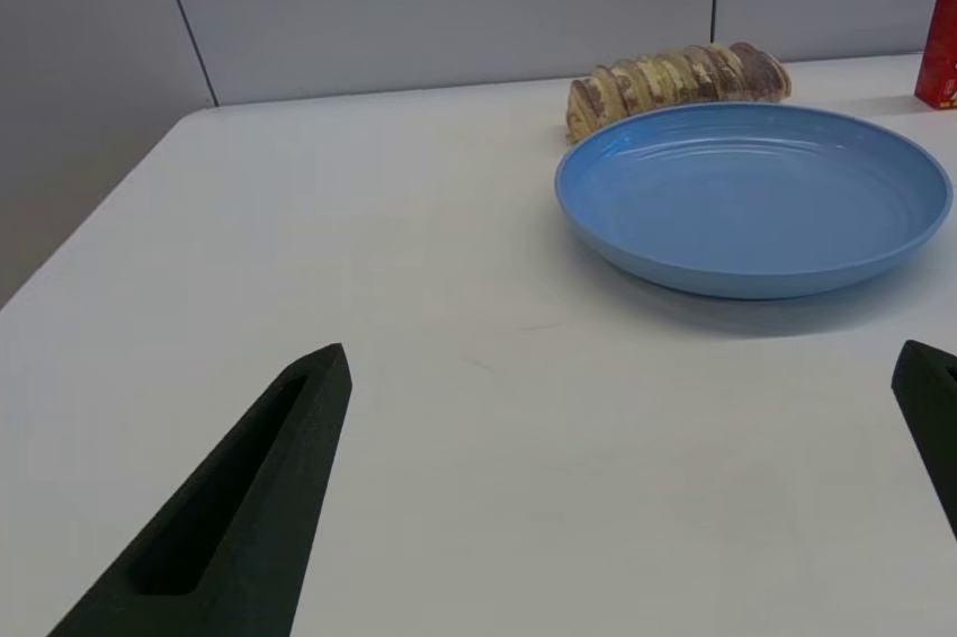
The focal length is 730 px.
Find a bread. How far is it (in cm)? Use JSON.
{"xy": [677, 82], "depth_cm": 46.2}
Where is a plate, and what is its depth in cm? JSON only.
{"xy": [752, 198], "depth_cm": 39.7}
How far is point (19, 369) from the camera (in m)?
0.330
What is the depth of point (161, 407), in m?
0.303
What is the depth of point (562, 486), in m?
0.257
